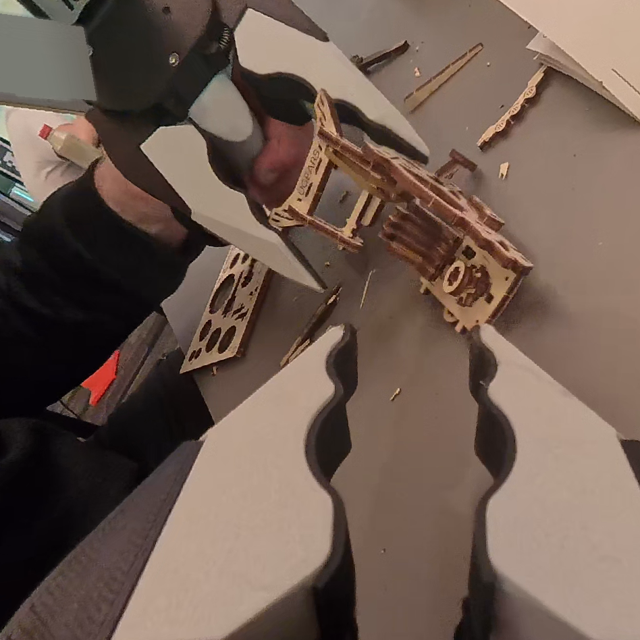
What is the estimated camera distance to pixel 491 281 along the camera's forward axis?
187 mm

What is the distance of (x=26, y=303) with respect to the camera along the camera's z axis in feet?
1.244

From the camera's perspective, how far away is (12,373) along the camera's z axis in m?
0.397

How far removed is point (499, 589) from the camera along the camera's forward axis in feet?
0.209

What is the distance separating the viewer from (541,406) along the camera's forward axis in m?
0.094

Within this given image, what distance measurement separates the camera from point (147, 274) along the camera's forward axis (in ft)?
1.218

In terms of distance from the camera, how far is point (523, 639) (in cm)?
6.3

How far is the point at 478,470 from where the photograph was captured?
0.164m

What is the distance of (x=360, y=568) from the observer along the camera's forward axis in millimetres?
188
